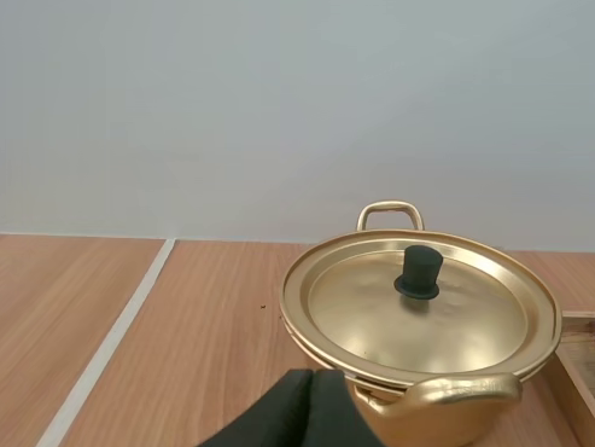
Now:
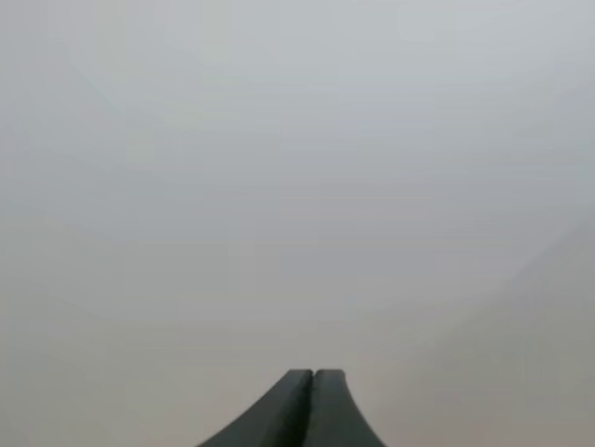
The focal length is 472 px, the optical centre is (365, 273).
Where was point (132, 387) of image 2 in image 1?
[63, 43]
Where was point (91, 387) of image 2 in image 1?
[4, 32]
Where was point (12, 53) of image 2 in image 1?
out of view
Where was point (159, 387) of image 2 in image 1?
[102, 50]
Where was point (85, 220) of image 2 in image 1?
out of view
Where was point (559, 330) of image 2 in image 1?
out of view
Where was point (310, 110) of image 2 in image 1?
out of view
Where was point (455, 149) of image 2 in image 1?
out of view
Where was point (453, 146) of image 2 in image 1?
out of view
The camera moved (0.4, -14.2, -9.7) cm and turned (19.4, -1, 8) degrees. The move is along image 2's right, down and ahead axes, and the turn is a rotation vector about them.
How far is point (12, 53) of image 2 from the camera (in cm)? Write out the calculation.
In image 1: out of view, so can't triangulate
Depth by eye ≈ 42.0 cm
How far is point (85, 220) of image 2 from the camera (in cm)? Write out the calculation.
In image 1: out of view, so can't triangulate
Depth by eye ≈ 46.6 cm
